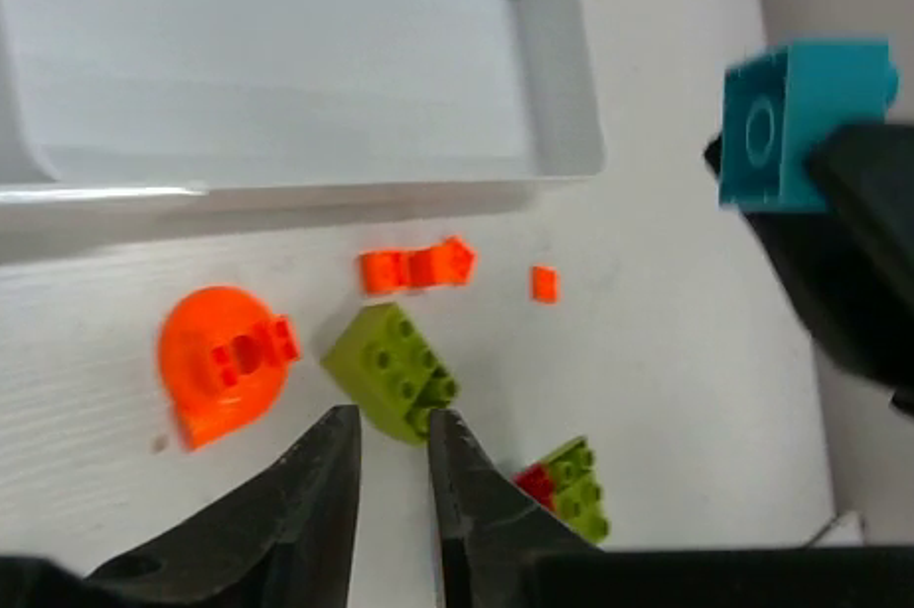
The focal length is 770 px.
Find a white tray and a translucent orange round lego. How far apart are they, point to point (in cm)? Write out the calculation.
White tray: pixel (164, 32), depth ≈ 24.8 cm
Translucent orange round lego: pixel (226, 354), depth ≈ 24.5 cm
Gap in the image plane ≈ 10.6 cm
Depth gap = 24.8 − 24.5 = 0.3 cm
Distance = √(gap in the image plane² + depth gap²) = √(10.6² + 0.3²) = 10.6 cm
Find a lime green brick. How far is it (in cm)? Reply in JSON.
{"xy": [380, 360], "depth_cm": 28.3}
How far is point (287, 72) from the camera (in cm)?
28.2
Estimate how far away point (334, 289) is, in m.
0.29
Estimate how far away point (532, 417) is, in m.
0.38
